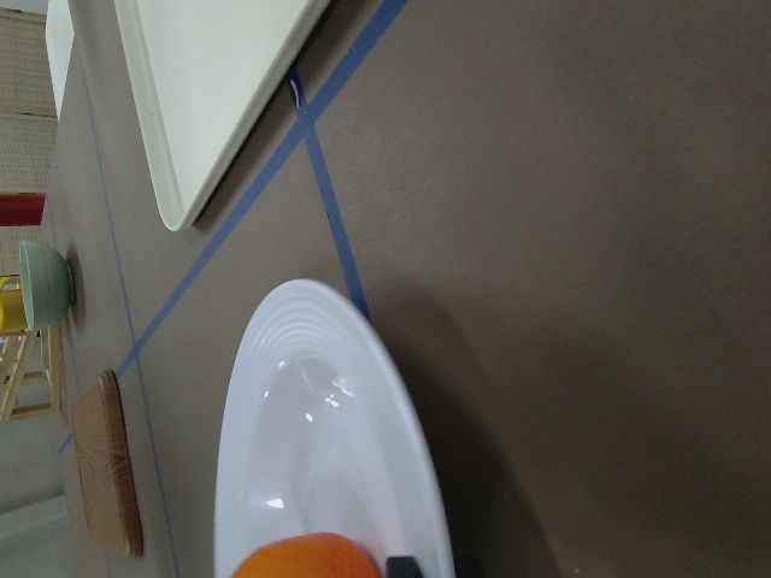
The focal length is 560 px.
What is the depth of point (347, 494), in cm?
21.8
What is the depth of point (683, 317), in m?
0.134
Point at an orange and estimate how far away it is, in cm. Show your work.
Location: (325, 554)
Edge pixels: (252, 555), (366, 555)
Size in the image = 366 - 252 = 114 px
Real size: about 4.0 cm
Distance from the camera = focal length * real size / size in the image = 560 * 4.0 / 114 = 19.6 cm
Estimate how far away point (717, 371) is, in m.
0.130
